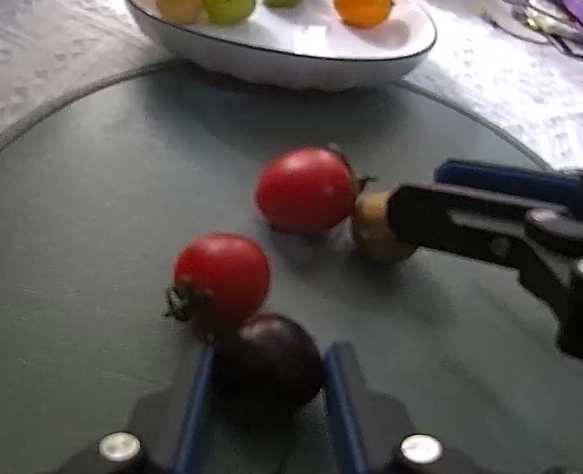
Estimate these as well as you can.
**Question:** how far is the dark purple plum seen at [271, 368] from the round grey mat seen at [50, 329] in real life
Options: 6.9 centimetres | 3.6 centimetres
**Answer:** 6.9 centimetres

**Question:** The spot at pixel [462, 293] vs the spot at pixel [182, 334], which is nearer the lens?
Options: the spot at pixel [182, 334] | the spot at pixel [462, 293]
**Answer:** the spot at pixel [182, 334]

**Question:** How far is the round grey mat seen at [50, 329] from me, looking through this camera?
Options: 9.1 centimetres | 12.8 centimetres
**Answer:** 12.8 centimetres

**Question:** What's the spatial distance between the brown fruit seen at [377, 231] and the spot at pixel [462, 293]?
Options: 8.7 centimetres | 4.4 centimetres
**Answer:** 4.4 centimetres

